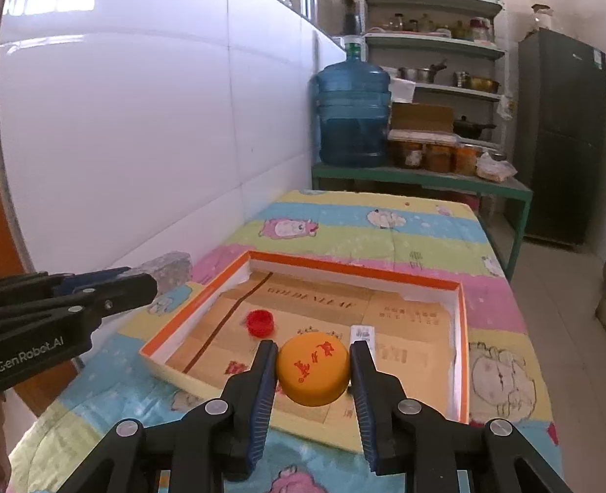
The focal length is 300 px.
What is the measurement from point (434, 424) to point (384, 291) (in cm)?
32.1

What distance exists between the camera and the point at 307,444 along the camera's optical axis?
19.9 cm

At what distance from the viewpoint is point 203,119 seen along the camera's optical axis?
0.478 meters

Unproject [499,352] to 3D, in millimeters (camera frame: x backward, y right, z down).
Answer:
(-267, 216, 113)

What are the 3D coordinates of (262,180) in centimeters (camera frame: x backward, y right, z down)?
(-72.6, -9.9, -16.1)

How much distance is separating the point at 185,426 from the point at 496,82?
2.236 m

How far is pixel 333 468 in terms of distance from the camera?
0.592ft

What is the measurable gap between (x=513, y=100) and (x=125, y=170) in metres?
2.216

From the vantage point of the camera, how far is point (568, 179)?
1.388 meters

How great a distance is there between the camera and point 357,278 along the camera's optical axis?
0.390 metres

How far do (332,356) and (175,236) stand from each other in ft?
1.329

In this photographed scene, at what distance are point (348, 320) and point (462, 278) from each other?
204 mm

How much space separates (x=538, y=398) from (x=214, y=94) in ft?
2.141

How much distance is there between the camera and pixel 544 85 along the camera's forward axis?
1.208 m

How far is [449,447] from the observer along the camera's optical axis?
0.184ft

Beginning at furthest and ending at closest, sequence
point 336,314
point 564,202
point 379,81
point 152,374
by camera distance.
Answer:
1. point 564,202
2. point 379,81
3. point 336,314
4. point 152,374

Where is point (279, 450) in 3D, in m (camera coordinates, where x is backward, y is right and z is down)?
(-0.197, -0.020, 0.157)

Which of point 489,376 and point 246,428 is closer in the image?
point 246,428

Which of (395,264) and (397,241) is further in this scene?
(397,241)

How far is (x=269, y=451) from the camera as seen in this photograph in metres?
0.196

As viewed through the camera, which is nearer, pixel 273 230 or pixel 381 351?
pixel 381 351

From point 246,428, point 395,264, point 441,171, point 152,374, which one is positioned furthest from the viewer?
point 441,171

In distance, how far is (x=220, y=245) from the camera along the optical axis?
0.546 meters
